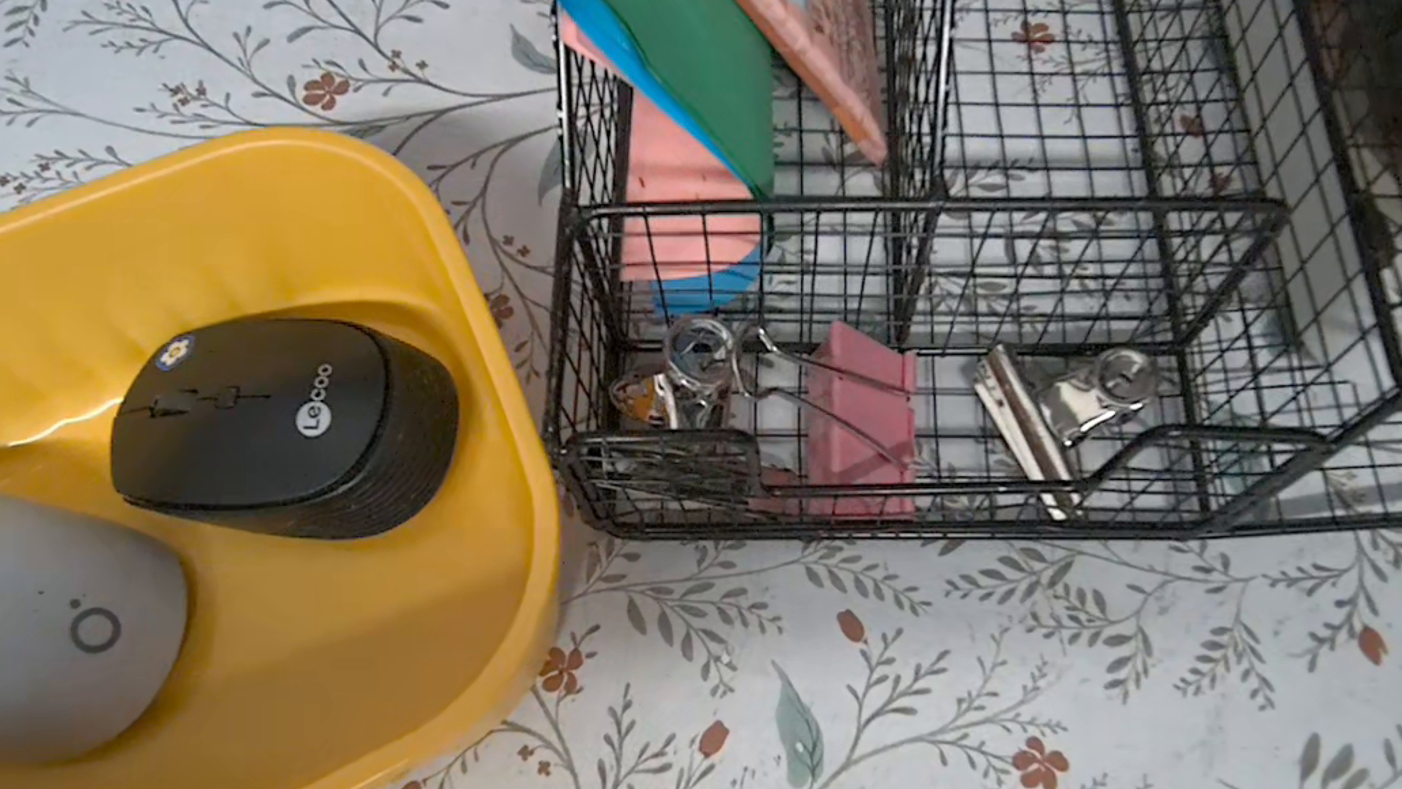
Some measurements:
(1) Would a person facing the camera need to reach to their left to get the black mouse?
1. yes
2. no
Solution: 2.
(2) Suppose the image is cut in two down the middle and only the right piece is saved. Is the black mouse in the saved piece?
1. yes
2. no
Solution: 2.
